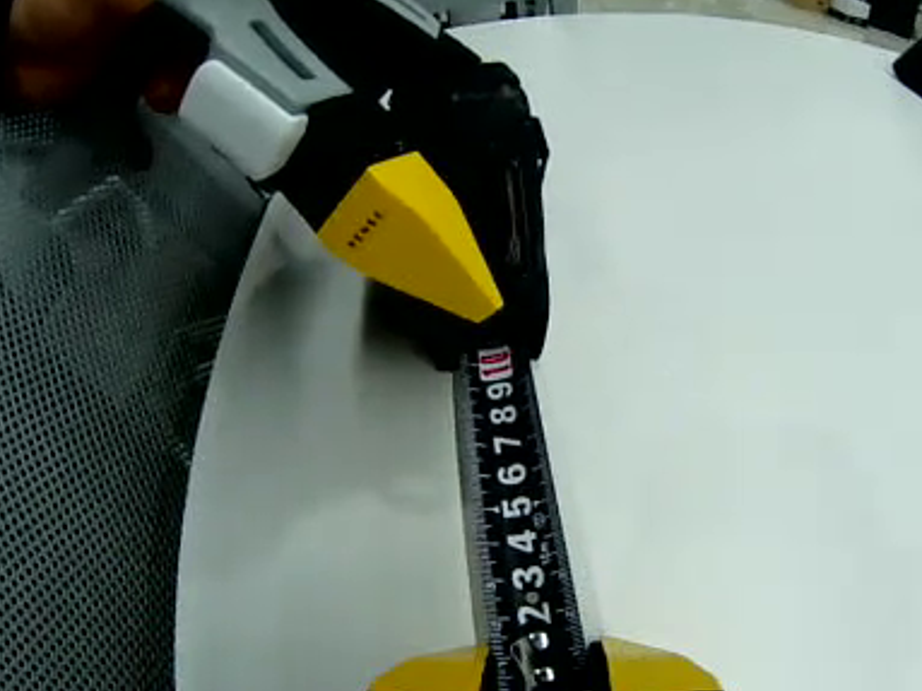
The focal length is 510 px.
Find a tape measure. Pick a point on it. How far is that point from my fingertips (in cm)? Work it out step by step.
Where the fingertips would meet: pixel (545, 641), depth ≈ 12.5 cm
Tape measure: pixel (518, 559), depth ≈ 12.4 cm
Ahead = object depth − fingertip depth = 12.4 − 12.5 = -0.1 cm
Right of the fingertips ≈ -0.7 cm
Down from the fingertips ≈ -2.4 cm
Distance = √(ahead² + right² + down²) = √((-0.1)² + (-0.7)² + (-2.4)²) = 2.5 cm
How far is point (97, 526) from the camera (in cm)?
13.2
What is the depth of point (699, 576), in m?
0.133
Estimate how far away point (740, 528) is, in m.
0.139
